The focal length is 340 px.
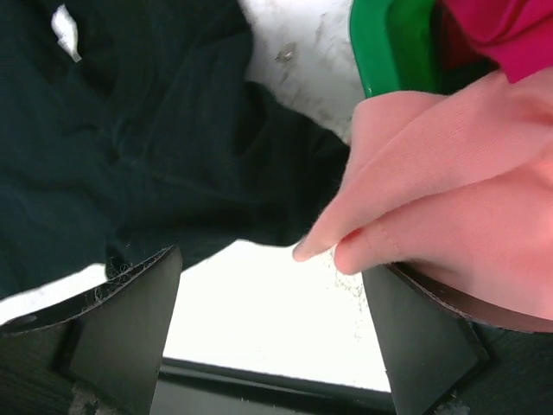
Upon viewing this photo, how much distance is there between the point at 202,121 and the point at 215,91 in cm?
1.7

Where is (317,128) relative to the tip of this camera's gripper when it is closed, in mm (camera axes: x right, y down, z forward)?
(24, -62, 26)

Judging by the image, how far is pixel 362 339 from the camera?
0.740ft

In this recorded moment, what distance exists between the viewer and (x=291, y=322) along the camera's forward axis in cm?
25.0

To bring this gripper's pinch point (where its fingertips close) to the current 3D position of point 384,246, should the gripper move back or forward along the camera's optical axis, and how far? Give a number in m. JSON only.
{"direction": "back", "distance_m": 0.045}

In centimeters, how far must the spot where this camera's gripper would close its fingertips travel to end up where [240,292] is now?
12.5

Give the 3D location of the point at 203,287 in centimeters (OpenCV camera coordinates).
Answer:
(-6.0, 6.6, 28.2)

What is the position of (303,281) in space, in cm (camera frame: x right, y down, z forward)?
(2.0, 5.0, 23.1)

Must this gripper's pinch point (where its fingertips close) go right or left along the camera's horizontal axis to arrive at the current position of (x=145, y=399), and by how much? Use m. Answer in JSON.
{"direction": "left", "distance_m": 0.040}

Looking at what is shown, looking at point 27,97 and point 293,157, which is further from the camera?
point 27,97

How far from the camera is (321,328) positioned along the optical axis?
9.40 inches

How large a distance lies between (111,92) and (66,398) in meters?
0.216

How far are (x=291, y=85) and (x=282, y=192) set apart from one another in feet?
0.198

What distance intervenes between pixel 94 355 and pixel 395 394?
92 millimetres

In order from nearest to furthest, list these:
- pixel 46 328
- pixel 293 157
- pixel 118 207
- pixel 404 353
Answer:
1. pixel 46 328
2. pixel 404 353
3. pixel 293 157
4. pixel 118 207

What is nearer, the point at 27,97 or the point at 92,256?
the point at 27,97

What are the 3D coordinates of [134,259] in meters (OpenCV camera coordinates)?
(-0.100, 0.037, 0.240)

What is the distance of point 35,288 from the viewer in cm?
43.9

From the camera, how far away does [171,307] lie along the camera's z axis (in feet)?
0.447

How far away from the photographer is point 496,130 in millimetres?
84

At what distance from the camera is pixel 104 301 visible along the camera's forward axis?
8.7 cm

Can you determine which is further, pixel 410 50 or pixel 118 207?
pixel 118 207

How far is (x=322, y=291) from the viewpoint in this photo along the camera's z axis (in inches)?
8.93

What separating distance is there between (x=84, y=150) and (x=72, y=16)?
0.324 ft

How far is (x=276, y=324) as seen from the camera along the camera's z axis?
10.14 inches

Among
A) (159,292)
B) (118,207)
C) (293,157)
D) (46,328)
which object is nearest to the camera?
(46,328)

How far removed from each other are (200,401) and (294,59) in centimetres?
33.6
